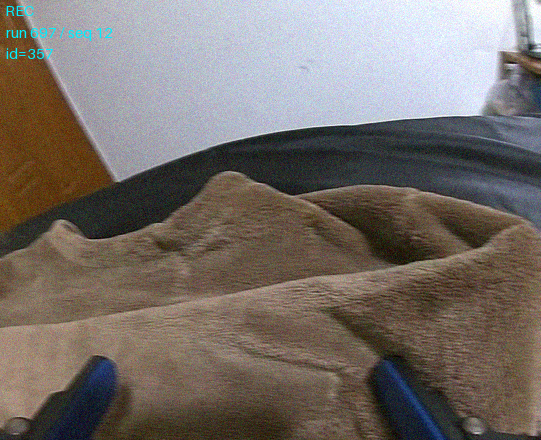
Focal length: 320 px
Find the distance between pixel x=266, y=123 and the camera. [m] The picture puts pixel x=266, y=123 at a depth of 1.44 metres.
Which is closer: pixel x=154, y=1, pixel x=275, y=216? Between pixel x=154, y=1 and pixel x=275, y=216, the one that comes first in depth is pixel x=275, y=216.
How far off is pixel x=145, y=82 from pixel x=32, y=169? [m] The actual distance between pixel x=32, y=169 and pixel x=145, y=82 is close to 0.70 metres.
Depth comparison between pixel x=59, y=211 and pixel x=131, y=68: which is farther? Given pixel x=59, y=211 and pixel x=131, y=68, the farther one from the lens is pixel x=131, y=68.
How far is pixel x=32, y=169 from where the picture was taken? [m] Measured from the camera, pixel x=32, y=169 is 1.21 metres away.
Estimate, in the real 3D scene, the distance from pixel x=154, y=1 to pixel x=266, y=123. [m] The vector from pixel x=154, y=1 to pixel x=266, y=123 has a length of 0.80 metres.
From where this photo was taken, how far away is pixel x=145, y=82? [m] The camera sees pixel x=145, y=82 at a depth of 1.37 metres.
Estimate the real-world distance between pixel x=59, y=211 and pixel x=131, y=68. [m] The 3D distance between pixel x=59, y=211 and pixel x=131, y=68 comes to 1.26 metres.
